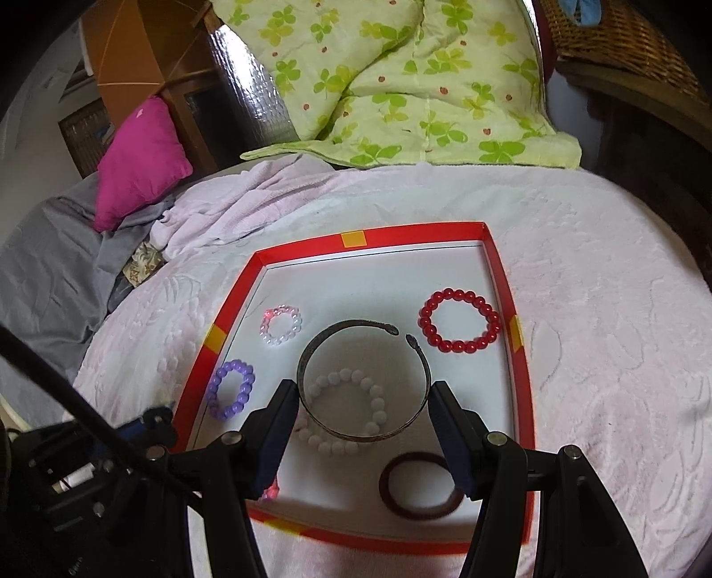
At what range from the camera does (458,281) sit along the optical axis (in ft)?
0.763

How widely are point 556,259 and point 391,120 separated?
51.9cm

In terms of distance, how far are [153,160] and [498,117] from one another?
88.3cm

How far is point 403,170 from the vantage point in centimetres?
44.3

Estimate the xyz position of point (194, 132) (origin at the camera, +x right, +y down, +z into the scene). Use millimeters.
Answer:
(-531, -579, 607)

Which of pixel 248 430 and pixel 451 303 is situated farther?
pixel 451 303

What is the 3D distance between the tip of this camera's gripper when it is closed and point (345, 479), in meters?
0.077

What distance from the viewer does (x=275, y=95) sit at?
654 mm

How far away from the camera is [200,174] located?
2.241 feet

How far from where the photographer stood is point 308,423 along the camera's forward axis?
18.3 centimetres

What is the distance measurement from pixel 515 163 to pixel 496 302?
362mm

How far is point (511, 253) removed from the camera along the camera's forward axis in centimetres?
24.8

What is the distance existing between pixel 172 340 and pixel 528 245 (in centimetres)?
44.5

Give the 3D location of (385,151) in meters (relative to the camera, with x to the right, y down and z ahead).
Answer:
(0.051, -0.336, 0.496)

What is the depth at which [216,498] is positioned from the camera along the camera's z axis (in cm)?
4.8

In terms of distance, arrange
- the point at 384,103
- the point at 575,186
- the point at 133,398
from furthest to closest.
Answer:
the point at 384,103
the point at 575,186
the point at 133,398

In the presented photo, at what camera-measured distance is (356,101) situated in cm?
56.1

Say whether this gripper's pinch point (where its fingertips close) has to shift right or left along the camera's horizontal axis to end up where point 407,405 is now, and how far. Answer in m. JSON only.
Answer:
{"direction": "right", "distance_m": 0.031}

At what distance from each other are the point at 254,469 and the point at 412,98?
727 millimetres

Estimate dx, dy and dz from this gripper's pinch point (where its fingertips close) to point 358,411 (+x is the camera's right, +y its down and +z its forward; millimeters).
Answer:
(-3, 31, 53)

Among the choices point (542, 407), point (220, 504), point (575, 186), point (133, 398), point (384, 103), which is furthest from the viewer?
point (384, 103)

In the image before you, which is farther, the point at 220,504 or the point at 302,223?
the point at 302,223

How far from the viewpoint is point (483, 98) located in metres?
0.436

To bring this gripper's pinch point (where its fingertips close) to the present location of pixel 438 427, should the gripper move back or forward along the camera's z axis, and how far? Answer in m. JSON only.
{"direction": "back", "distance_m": 0.028}

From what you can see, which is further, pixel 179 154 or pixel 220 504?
pixel 179 154

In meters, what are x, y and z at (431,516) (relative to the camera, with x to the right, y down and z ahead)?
(0.042, 0.121, 0.127)

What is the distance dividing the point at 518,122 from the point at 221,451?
29.25 inches
